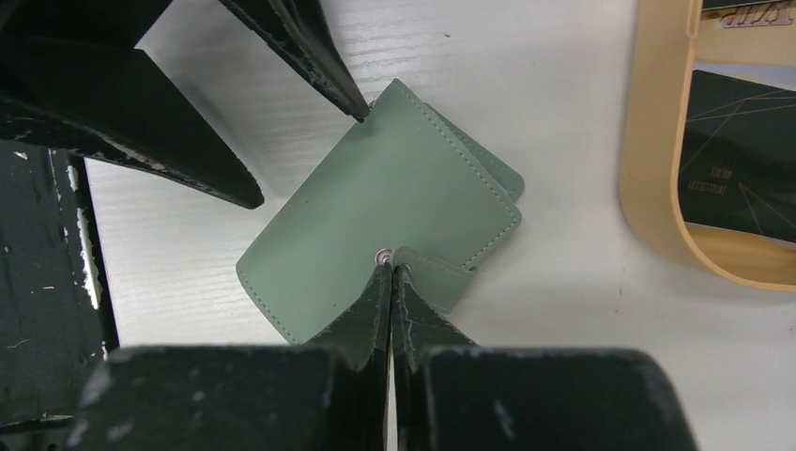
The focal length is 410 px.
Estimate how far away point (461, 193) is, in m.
0.159
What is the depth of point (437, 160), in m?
0.158
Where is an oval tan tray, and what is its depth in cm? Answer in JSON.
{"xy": [739, 256], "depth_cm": 17.0}
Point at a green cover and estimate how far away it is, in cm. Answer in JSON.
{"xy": [410, 192], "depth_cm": 16.0}
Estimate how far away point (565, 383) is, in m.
0.032
